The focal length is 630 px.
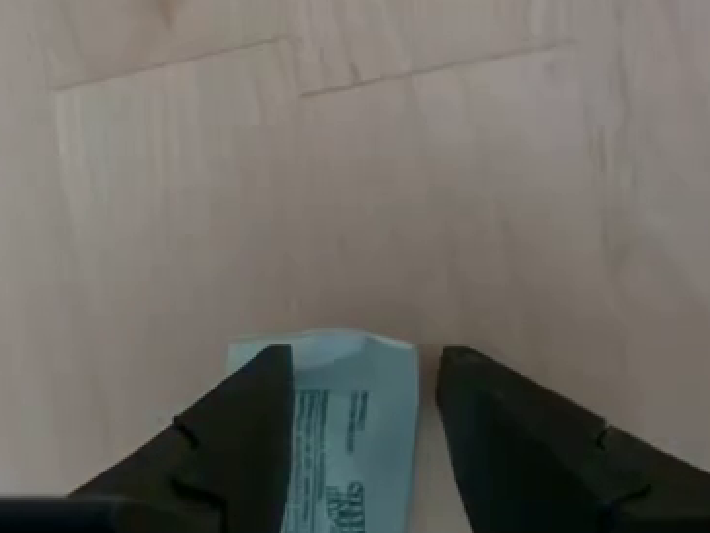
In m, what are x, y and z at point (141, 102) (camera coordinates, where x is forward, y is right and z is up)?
(0.110, -0.038, 0.029)

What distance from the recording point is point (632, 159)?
107 mm

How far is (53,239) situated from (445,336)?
0.073 metres

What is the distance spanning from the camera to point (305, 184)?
0.110 m

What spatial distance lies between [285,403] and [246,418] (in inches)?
0.59

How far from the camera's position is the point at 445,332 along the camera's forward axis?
4.34 inches

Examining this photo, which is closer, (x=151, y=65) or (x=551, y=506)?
(x=551, y=506)

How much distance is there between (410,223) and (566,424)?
44 mm

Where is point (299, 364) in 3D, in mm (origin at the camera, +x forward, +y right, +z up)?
(111, -10, -17)

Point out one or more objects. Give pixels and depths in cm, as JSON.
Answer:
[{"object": "pale green-and-white packet", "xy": [338, 473], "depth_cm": 11.2}]

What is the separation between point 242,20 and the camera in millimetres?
108

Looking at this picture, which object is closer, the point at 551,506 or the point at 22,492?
the point at 551,506

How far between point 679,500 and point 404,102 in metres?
0.071

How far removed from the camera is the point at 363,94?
108mm

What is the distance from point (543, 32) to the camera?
0.347 feet

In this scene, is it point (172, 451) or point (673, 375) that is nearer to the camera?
point (172, 451)

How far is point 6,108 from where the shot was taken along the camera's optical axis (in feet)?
0.366

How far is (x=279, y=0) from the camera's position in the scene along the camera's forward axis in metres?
0.108
